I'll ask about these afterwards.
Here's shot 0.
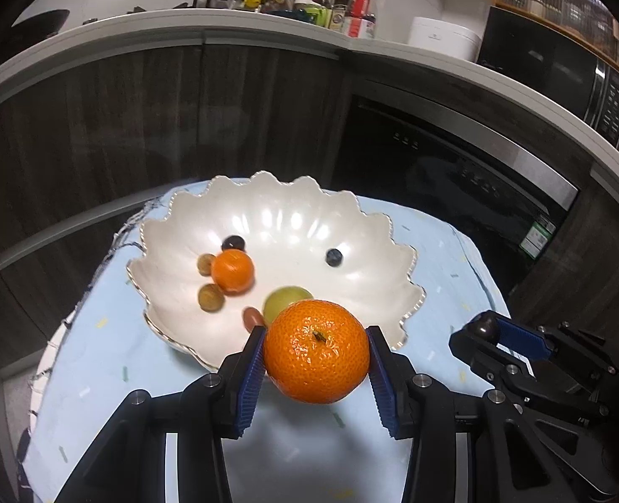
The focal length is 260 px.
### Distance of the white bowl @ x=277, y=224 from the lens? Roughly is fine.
34 cm.

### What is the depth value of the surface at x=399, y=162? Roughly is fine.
57 cm.

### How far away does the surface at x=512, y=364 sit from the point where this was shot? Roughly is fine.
9 cm.

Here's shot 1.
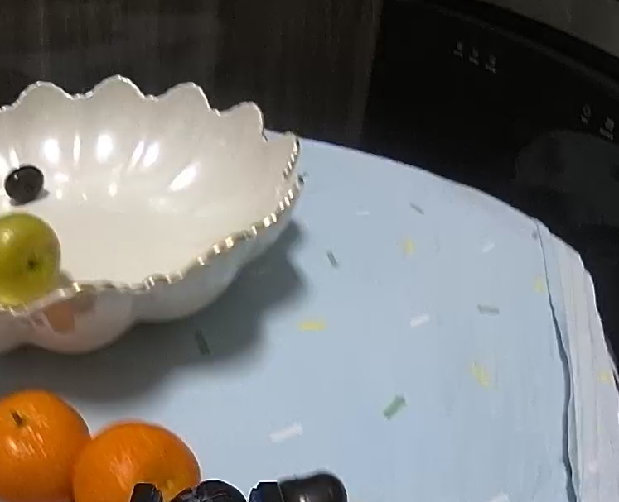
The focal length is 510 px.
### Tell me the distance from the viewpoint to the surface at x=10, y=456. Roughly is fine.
14 cm.

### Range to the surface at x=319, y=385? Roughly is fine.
23 cm.

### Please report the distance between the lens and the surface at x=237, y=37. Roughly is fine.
65 cm.

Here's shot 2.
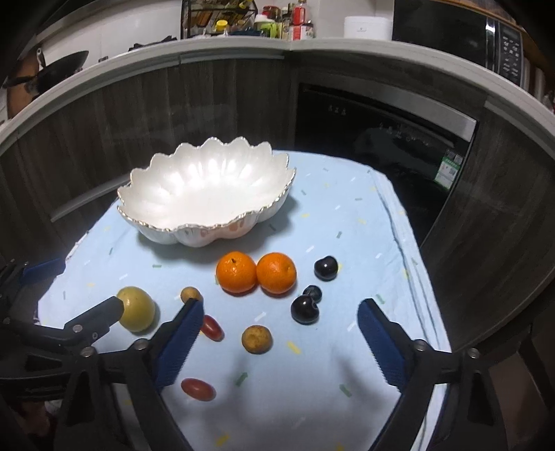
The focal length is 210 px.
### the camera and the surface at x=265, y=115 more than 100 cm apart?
No.

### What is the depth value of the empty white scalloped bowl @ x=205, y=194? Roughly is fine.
36 cm.

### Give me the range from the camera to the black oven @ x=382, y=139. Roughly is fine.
45 cm.

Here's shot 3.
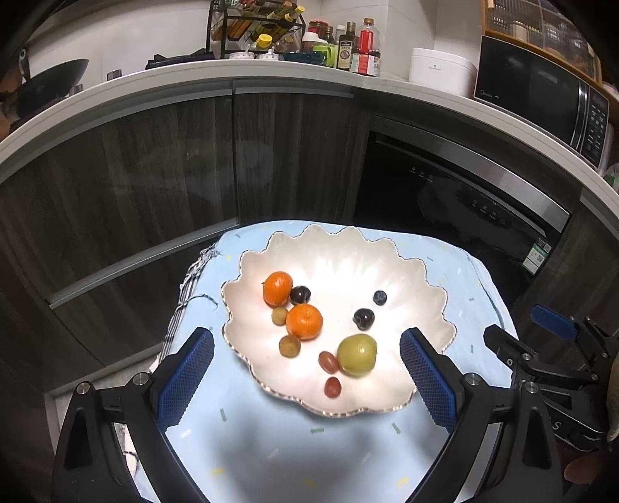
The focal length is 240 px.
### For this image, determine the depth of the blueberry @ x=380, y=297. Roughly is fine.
33 cm.

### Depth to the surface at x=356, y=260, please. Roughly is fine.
37 cm.

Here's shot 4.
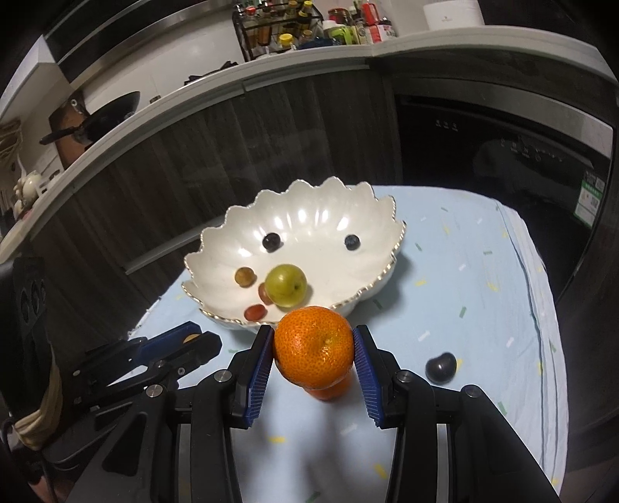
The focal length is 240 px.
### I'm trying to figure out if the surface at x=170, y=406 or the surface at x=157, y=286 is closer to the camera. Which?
The surface at x=170, y=406.

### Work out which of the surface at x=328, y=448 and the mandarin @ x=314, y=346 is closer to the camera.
The mandarin @ x=314, y=346.

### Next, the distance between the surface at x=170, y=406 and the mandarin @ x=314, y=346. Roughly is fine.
7 cm.

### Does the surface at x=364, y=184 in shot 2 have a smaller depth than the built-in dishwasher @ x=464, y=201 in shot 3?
Yes.

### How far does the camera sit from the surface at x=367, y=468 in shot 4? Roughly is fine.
13 cm.

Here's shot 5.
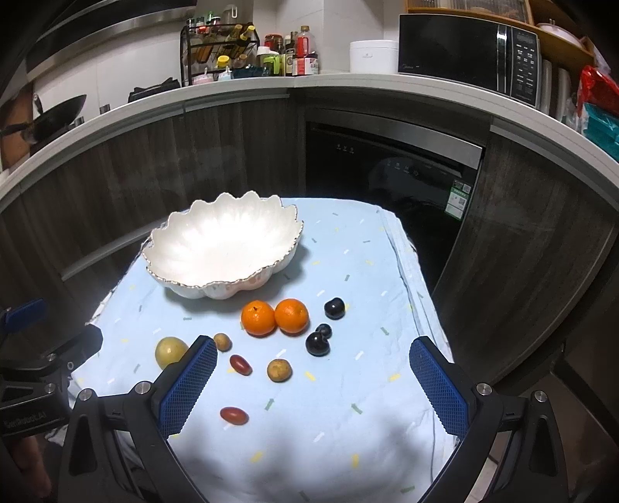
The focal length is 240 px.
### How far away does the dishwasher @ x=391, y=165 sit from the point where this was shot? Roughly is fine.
54 cm.

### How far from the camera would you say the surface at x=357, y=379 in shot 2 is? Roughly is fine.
16 cm.

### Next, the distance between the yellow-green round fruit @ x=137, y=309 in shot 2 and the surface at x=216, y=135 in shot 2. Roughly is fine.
63 cm.

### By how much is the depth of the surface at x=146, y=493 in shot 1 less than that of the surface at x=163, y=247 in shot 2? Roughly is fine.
17 cm.

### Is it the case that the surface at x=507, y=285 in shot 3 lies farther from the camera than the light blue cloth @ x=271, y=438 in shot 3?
Yes.

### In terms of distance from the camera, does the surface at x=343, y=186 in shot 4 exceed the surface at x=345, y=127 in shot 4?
No.

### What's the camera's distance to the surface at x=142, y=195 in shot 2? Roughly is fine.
31 cm.

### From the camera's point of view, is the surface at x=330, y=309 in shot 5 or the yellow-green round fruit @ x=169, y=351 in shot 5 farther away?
The surface at x=330, y=309 in shot 5.

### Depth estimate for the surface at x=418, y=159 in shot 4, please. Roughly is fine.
58 cm.

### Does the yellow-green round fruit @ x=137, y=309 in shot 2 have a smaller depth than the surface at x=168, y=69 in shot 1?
Yes.

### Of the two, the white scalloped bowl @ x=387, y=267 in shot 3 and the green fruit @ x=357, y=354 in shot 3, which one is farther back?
The white scalloped bowl.

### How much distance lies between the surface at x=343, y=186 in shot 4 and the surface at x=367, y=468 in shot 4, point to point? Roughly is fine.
36 cm.

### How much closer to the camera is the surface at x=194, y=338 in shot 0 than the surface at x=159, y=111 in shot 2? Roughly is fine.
28 cm.

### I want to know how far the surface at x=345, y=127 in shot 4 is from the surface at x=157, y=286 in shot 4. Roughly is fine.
79 cm.

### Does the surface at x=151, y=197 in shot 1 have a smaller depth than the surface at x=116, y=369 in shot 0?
No.

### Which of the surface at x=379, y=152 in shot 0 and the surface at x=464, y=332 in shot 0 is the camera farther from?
The surface at x=379, y=152 in shot 0.

